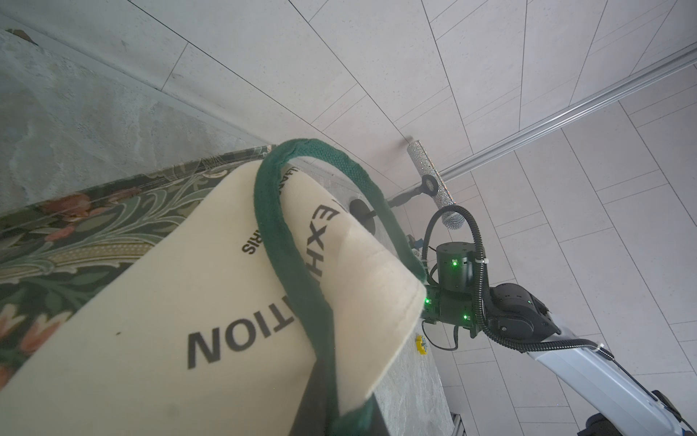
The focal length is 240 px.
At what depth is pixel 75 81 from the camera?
0.254m

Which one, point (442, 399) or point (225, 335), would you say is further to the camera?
point (442, 399)

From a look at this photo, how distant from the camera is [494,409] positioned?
2.447 feet

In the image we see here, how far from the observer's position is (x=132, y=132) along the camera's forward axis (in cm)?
28.1

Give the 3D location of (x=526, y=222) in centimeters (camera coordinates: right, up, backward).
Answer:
(56.5, 1.6, -73.1)

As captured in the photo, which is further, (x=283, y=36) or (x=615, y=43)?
(x=615, y=43)

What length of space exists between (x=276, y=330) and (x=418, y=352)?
0.692 m

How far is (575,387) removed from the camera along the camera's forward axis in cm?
34.5

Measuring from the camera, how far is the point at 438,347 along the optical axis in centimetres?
83.2

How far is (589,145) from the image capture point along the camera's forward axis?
26.06 inches

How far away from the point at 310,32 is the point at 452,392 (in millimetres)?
1002

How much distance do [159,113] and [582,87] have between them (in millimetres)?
925

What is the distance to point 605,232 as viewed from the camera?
2.081 feet

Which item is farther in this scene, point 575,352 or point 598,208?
point 598,208

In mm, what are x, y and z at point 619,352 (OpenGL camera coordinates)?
(700, -290, -605)

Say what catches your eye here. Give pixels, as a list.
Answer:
- green strap handle [302, 264]

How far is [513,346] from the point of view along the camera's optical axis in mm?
349

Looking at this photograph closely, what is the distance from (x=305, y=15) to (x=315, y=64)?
0.066 meters
